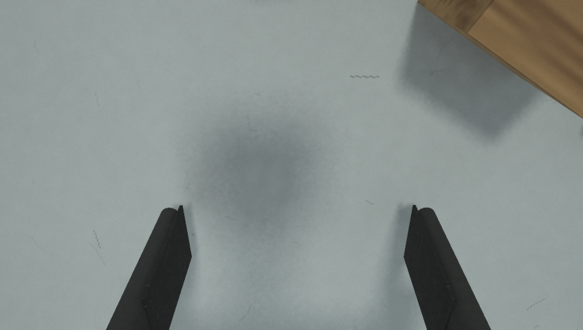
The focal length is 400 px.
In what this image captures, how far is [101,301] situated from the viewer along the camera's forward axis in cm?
15.5

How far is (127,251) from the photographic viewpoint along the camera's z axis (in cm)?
14.2

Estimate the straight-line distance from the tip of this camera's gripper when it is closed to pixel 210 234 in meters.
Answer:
0.033

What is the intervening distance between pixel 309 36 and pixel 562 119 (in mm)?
75

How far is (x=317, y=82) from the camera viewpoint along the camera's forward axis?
110 mm

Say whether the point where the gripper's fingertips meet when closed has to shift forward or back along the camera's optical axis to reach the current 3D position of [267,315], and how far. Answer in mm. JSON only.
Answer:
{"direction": "forward", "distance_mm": 35}

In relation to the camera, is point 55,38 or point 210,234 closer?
point 55,38

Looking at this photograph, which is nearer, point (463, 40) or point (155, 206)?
point (463, 40)

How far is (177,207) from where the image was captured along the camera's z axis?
132 millimetres

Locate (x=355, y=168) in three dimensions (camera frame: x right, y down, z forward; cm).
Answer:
(2.0, 0.1, 12.3)

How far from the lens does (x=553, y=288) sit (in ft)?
0.483

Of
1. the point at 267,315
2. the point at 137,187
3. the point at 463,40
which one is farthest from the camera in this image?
the point at 267,315

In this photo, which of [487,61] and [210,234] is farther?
[210,234]

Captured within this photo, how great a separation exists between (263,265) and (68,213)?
0.222ft

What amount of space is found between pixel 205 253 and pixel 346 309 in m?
0.058

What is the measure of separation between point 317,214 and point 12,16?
0.329 ft

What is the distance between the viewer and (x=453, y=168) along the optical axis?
12.3cm

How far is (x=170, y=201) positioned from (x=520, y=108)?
0.108 metres

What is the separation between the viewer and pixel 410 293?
0.492 ft

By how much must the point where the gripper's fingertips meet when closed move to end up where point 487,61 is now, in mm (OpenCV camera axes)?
(50, -47, -16)

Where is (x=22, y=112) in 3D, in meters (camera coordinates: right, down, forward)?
(-0.077, -0.015, 0.116)

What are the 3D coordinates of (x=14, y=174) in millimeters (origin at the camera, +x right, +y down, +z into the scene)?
(-87, 3, 126)

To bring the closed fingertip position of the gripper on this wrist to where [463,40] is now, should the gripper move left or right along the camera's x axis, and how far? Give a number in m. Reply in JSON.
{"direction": "right", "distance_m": 0.042}

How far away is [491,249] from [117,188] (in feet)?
0.413

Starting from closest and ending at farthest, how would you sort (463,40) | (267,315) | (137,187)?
(463,40) < (137,187) < (267,315)

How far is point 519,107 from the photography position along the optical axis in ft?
0.369

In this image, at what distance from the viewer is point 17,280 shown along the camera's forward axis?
0.490 feet
